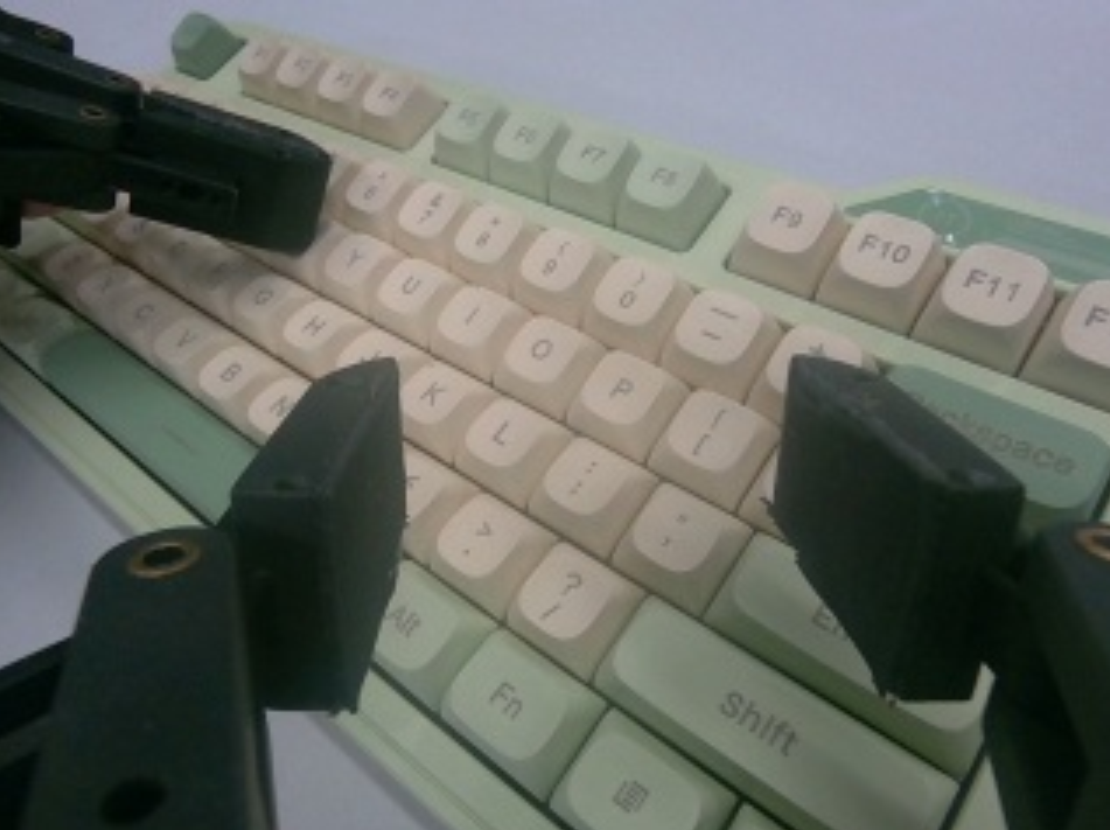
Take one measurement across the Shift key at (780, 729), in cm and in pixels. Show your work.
Physical span ≈ 1.7 cm
Endpoints: (742, 791), (806, 690)
Apparent span = √((806 − 742)² + (791 − 690)²) = 120 px
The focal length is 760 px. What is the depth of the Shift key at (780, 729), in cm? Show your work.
Distance from the camera = focal length × physical span / apparent span = 760 × 1.7 / 120 = 10.8 cm
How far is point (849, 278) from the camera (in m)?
0.138
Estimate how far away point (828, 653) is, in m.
0.111
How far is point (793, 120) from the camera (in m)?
0.218
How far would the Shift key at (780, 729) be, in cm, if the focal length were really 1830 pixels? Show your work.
Distance from the camera = focal length × physical span / apparent span = 1830 × 1.7 / 120 = 25.9 cm
